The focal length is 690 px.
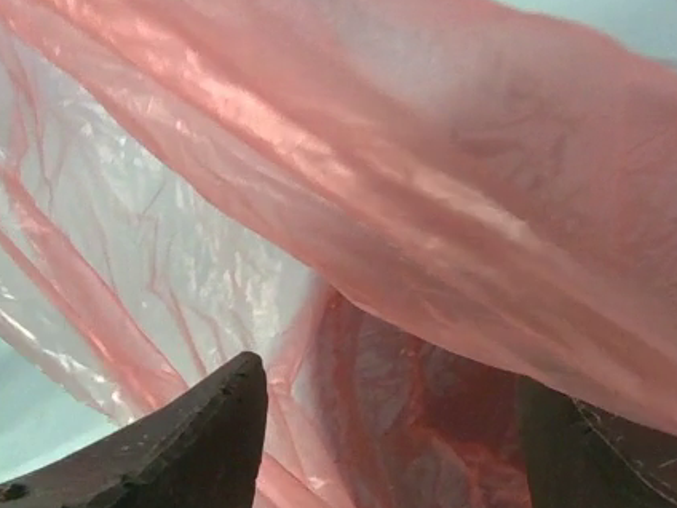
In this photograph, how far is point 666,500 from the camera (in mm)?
67

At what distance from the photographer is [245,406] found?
0.125 m

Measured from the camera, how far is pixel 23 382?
53.4cm

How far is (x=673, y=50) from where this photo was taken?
0.609 meters

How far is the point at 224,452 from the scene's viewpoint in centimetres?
11.1

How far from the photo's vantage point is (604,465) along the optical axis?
0.083 metres
